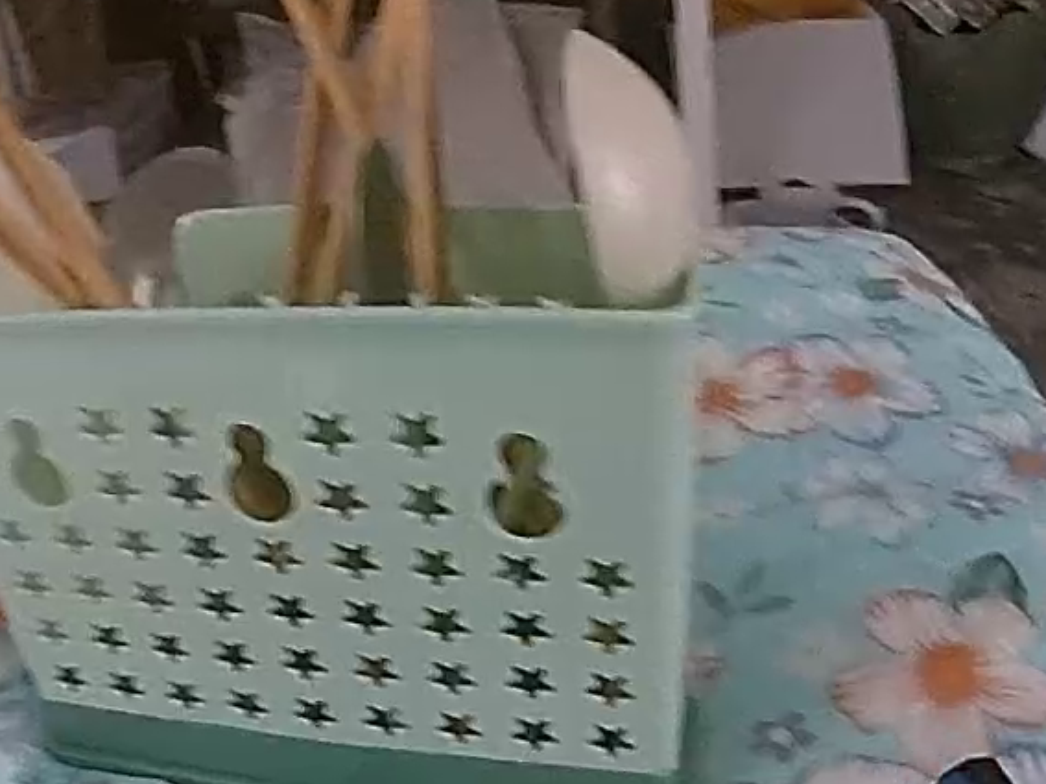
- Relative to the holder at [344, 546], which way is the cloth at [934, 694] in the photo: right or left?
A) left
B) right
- B
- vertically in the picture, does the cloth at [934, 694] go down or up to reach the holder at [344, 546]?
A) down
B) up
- B
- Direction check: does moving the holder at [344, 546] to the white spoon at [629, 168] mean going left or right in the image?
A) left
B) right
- B
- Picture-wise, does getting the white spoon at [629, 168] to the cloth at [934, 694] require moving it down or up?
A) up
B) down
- B
